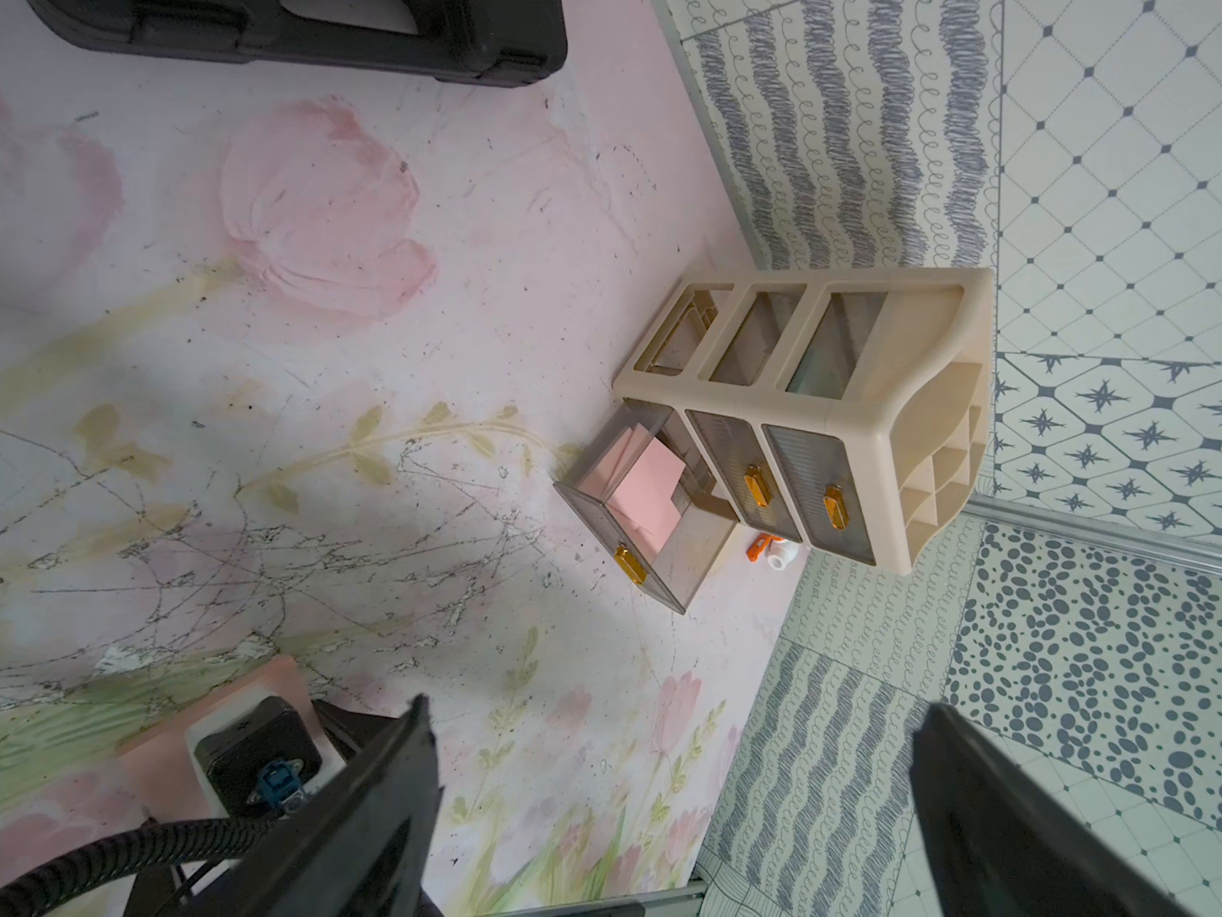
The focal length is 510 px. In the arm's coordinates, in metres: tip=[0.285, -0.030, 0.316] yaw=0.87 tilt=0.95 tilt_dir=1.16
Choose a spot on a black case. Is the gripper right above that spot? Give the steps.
Black case: at (491, 43)
Where the gripper would land: (223, 467)
Error right in the picture ≈ 0.134 m
Error up in the picture ≈ 0.210 m
Picture right, in the arm's axes = (cos(yaw), sin(yaw)) = (cos(0.87), sin(0.87)) = (0.645, 0.764)
Picture up, in the arm's axes = (-sin(yaw), cos(yaw)) = (-0.764, 0.645)
Move = error right * picture right + error up * picture up = 0.134 * (0.645, 0.764) + 0.210 * (-0.764, 0.645) = (-0.074, 0.238) m
Target = tip + move = (0.285, -0.030) + (-0.074, 0.238) = (0.211, 0.208) m
Length of the move = sqrt((-0.074)^2 + 0.238^2) = 0.249 m
Lined up (within 0.02 m)? 0.249 >= 0.02, so no
